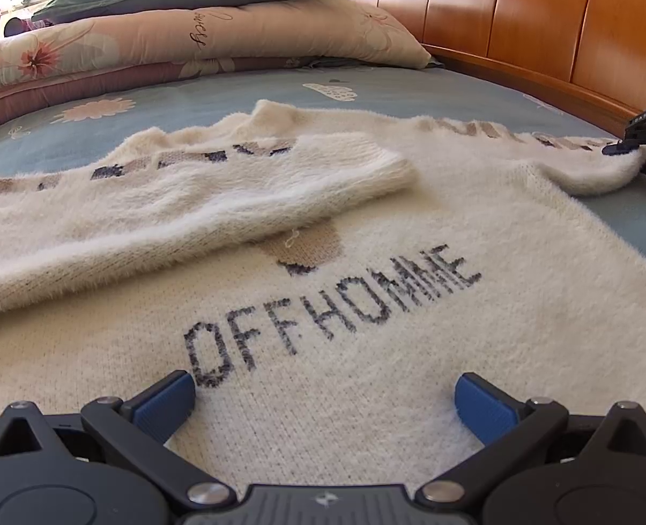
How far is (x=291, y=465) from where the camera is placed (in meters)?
0.116

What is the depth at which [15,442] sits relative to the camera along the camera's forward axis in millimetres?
64

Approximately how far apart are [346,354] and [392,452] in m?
0.047

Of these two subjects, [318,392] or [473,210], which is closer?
[318,392]

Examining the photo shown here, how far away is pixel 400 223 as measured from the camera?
9.48 inches

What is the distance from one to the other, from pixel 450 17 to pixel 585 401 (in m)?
1.124

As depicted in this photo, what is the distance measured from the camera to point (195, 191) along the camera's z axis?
25.0 cm

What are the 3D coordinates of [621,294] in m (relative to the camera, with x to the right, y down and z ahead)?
(0.182, 0.017, 0.194)

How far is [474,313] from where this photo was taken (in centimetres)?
17.8

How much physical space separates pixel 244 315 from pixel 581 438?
14.0 centimetres

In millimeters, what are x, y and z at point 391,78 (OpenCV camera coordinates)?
(141, -385, 762)

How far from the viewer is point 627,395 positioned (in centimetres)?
13.5

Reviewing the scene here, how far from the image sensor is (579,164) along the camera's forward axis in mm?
395

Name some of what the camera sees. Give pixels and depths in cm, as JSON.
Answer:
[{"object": "blue bed sheet", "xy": [169, 96], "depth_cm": 58.0}]

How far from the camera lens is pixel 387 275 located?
199 millimetres

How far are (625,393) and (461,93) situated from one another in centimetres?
69.7

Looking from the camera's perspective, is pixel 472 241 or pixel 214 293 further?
pixel 472 241

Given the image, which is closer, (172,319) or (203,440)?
(203,440)
